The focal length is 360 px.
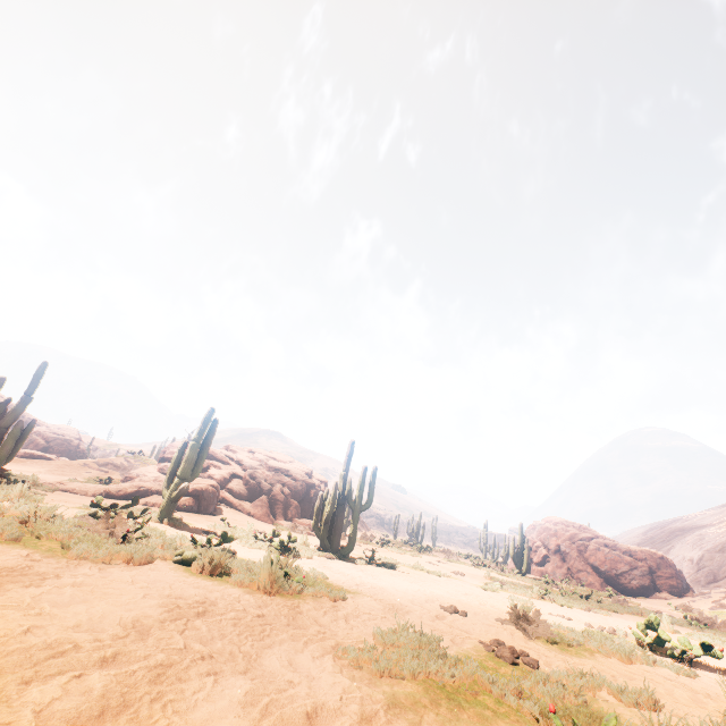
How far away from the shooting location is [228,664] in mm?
2727

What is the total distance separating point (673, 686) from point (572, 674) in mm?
1913

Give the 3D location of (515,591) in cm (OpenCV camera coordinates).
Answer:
(518, 776, 1233)

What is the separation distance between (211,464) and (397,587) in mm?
18396

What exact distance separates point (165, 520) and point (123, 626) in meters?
8.29

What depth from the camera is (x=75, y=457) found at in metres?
36.6

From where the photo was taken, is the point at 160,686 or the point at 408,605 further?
the point at 408,605

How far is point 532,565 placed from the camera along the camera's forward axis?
95.7 feet

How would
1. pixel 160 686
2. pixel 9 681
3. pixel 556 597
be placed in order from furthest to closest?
pixel 556 597, pixel 160 686, pixel 9 681

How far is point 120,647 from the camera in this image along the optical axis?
2.55 metres

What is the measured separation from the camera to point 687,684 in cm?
499

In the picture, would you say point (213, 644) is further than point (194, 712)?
Yes

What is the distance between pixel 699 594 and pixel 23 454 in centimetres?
4747

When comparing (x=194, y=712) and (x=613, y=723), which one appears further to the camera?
(x=613, y=723)

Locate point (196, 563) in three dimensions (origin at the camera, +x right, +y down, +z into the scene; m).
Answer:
(-2.46, 2.97, 5.38)

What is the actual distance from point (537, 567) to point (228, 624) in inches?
1277

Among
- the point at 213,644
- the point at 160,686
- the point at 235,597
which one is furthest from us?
the point at 235,597

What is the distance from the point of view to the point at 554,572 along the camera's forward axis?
27562mm

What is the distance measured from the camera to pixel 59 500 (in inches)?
394

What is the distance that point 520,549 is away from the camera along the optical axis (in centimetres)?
2188

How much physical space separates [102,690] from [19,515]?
611cm

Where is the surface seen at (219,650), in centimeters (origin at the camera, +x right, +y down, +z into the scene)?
(-116, 233, 294)

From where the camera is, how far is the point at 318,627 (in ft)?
13.1
